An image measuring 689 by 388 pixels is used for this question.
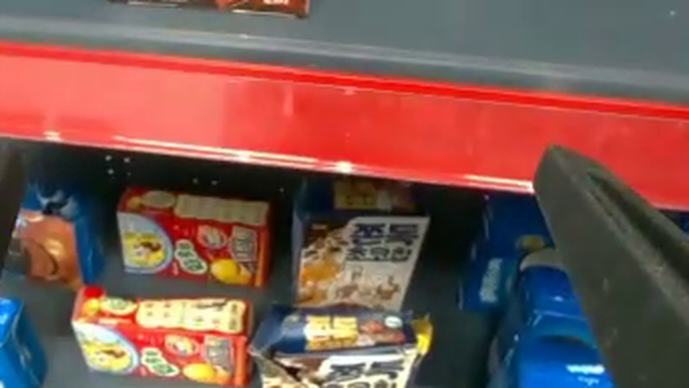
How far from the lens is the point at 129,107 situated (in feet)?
0.826

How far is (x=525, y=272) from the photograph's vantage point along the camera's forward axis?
56.0cm

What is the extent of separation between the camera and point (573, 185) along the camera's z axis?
12.1cm

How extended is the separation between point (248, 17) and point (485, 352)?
0.448 m

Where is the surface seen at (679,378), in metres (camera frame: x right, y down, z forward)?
(0.043, 0.024, 0.093)

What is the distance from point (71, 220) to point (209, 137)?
0.365m

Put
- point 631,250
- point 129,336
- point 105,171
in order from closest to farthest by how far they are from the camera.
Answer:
1. point 631,250
2. point 129,336
3. point 105,171

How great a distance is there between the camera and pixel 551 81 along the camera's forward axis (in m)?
0.262

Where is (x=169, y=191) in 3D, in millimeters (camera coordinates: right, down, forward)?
(-164, -2, 599)

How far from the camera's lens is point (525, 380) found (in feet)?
1.551

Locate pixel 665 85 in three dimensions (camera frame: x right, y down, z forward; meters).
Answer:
(0.117, -0.040, 0.267)

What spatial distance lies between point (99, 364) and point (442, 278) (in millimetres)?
338

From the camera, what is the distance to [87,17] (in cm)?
25.3

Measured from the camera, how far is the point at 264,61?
0.840 feet

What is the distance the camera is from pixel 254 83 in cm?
24.9

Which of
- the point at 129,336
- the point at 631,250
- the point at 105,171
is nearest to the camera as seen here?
the point at 631,250

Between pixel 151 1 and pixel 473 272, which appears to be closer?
pixel 151 1

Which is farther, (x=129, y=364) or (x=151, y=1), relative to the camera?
(x=129, y=364)

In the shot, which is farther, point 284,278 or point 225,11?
point 284,278

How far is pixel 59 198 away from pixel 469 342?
40.1 cm

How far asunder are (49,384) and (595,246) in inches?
21.07

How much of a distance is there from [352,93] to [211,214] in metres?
0.364

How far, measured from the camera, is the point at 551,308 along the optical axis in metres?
0.527
